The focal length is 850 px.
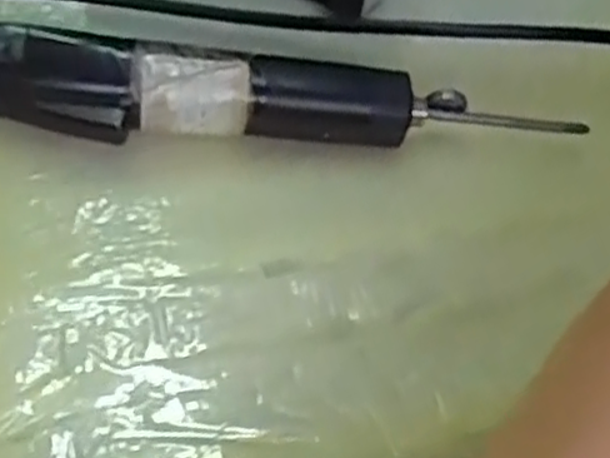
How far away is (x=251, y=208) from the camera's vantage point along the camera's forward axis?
35.6cm

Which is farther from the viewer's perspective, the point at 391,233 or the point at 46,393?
the point at 391,233

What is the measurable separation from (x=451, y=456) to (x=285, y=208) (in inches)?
4.80

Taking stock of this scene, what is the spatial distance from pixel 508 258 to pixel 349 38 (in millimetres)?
129

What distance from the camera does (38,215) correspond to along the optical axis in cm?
33.2

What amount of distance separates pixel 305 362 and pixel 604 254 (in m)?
0.138

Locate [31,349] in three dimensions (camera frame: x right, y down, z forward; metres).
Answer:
(-0.096, 0.042, 0.294)

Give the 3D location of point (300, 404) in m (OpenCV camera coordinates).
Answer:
(-0.002, 0.062, 0.299)

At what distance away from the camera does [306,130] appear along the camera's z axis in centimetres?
36.8

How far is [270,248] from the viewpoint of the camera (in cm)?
34.4

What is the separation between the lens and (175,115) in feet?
1.156

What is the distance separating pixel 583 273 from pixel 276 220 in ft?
0.419

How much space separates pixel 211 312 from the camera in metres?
0.320

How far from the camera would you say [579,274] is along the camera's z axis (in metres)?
0.351

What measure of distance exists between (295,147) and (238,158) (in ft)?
0.084

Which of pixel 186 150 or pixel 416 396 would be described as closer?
pixel 416 396

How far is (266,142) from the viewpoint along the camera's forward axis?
36.7cm

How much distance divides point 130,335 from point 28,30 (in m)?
0.146

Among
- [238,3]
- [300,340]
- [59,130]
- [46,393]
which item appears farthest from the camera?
[238,3]

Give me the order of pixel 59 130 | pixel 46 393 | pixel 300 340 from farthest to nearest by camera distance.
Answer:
1. pixel 59 130
2. pixel 300 340
3. pixel 46 393

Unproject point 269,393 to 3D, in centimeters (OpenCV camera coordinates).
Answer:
(-1.3, 5.9, 30.1)

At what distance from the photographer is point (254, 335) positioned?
1.043 ft

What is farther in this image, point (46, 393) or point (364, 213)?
point (364, 213)
